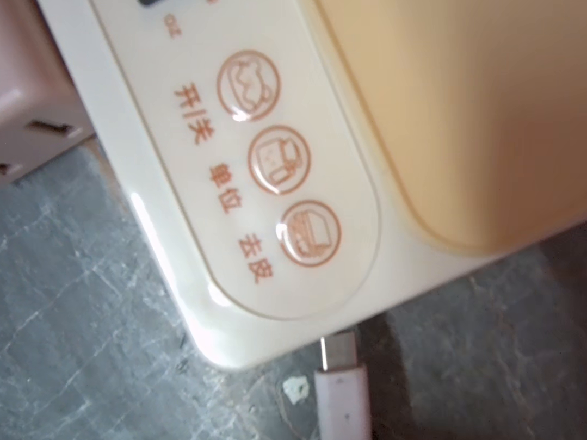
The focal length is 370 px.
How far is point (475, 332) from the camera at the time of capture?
0.086m

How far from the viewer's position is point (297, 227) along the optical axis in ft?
0.235

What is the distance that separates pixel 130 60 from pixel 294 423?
0.288ft

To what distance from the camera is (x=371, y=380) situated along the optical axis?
0.300 feet

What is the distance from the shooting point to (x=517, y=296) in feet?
0.276

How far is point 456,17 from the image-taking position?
0.063 meters

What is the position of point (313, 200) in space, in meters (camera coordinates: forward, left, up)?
(0.071, -0.004, 0.003)

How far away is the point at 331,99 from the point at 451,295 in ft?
0.176

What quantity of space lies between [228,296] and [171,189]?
0.077 feet

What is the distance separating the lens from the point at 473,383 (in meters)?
0.087

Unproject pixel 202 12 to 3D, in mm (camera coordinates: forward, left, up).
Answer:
(76, 17, 37)

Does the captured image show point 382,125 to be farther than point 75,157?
No

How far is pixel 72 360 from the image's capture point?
106mm

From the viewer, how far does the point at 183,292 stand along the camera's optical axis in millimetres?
74

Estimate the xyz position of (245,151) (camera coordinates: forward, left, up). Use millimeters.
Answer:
(75, 9, 12)

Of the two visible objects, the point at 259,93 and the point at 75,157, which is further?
the point at 75,157

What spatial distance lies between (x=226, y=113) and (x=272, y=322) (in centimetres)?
3.9

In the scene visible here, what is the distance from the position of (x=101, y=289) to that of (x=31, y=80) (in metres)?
0.048

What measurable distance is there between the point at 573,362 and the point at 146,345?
0.111 metres

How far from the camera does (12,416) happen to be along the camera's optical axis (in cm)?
11.0

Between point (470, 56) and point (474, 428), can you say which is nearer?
point (470, 56)
